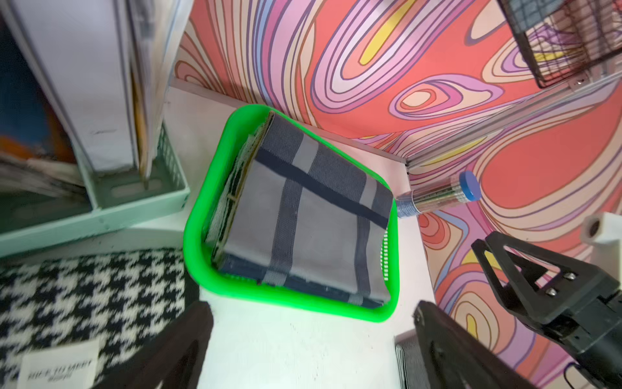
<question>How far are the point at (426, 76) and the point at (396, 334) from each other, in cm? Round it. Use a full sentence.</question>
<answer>The distance from the point at (426, 76) to the point at (396, 334) is 54 cm.</answer>
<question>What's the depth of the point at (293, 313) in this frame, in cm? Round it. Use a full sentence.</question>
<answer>The camera is separated from the point at (293, 313) by 38 cm.</answer>
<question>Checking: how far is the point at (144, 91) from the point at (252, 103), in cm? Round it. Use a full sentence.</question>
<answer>The direct distance between the point at (144, 91) and the point at (252, 103) works out to 32 cm.</answer>
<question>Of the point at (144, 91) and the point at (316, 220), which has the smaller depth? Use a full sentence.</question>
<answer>Of the point at (316, 220) and the point at (144, 91), the one nearer the lens is the point at (144, 91).</answer>
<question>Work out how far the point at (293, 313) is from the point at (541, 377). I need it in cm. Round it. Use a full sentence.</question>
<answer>The point at (293, 313) and the point at (541, 377) are 60 cm apart.</answer>
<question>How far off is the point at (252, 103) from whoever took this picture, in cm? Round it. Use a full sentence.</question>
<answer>From the viewpoint of this photo, the point at (252, 103) is 48 cm away.</answer>
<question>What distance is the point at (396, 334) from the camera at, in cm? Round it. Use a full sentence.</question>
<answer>Relative to the camera, the point at (396, 334) sits at a depth of 51 cm.</answer>
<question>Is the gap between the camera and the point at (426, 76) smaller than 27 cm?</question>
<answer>No</answer>
